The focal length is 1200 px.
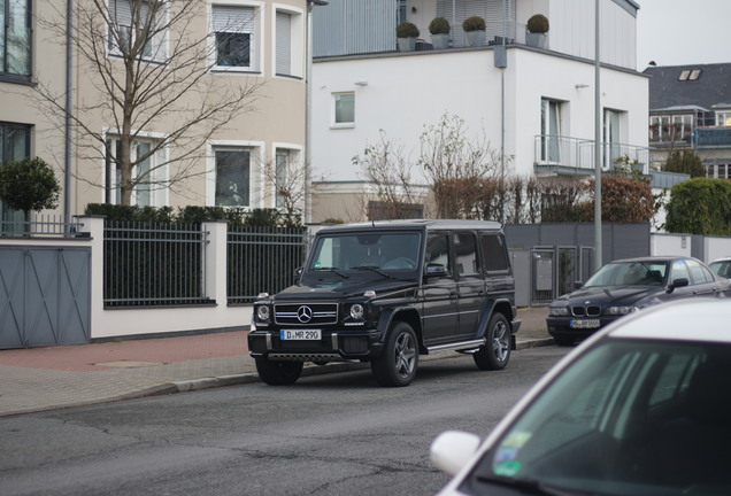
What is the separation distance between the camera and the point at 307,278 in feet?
51.5

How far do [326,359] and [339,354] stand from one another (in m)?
0.27

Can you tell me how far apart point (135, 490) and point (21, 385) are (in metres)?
7.23

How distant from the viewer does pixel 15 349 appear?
62.8ft

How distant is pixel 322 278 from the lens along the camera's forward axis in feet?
51.0

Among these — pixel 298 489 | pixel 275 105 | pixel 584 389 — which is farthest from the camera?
pixel 275 105

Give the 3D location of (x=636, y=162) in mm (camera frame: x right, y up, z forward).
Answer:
(9326, 2950, 41281)

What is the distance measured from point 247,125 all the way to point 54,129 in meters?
5.64

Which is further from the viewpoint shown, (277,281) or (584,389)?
(277,281)

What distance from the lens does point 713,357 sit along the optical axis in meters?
4.07

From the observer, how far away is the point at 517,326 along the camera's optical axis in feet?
56.6

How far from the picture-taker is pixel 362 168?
38844mm

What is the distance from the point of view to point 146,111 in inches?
1034

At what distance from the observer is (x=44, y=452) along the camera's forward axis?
10.0 m

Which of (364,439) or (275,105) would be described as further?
(275,105)

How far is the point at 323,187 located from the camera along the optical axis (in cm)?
3428

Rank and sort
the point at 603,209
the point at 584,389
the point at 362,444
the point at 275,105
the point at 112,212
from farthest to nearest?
the point at 603,209 > the point at 275,105 > the point at 112,212 > the point at 362,444 > the point at 584,389

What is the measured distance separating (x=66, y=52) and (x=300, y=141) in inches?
284

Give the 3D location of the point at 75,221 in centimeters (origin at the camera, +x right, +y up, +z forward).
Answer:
(-534, 50, 2205)

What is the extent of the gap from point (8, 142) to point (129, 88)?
9.93 ft

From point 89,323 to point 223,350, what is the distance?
2531 millimetres

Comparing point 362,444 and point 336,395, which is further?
point 336,395

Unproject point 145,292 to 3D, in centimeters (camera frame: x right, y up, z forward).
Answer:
(-397, -80, 2161)
